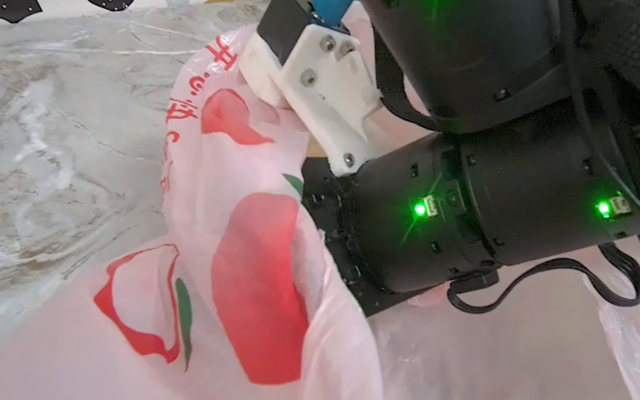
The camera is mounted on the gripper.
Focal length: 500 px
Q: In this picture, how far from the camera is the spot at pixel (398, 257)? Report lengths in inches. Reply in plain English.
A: The spot at pixel (398, 257) sits about 7.5 in away.
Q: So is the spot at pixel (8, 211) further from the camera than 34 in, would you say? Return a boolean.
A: false
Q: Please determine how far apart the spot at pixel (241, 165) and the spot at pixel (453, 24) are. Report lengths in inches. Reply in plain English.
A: About 3.5 in.
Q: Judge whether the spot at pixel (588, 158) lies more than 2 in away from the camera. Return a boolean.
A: true
